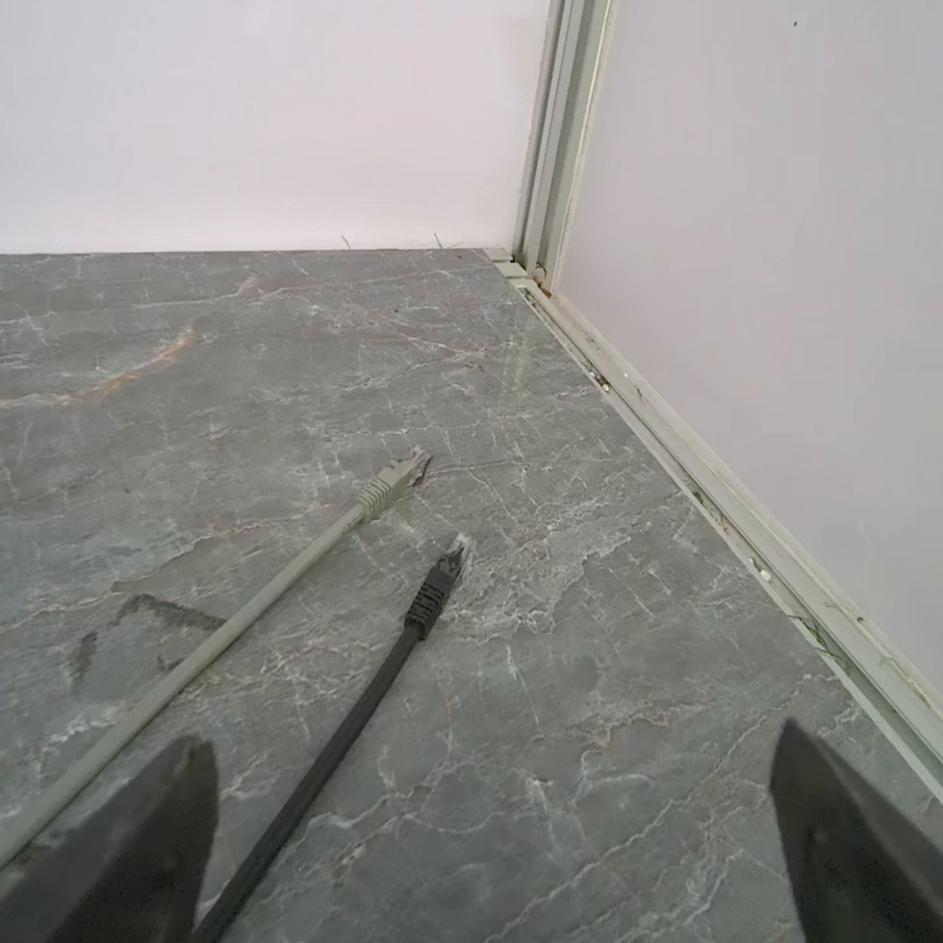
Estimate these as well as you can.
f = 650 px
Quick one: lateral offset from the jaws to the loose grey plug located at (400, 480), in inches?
Something like 1.5in left.
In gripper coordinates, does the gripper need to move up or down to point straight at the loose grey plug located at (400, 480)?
The gripper should go down.
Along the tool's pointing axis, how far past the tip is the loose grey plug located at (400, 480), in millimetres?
The loose grey plug located at (400, 480): 176mm.
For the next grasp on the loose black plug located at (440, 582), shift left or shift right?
I'd say left.
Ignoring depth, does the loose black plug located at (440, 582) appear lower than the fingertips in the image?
No.
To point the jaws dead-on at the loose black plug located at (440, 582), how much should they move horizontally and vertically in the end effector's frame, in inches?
You'd move 0.7in left and 2.9in down.
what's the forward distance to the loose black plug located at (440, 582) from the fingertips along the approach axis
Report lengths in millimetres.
Estimated 124mm.
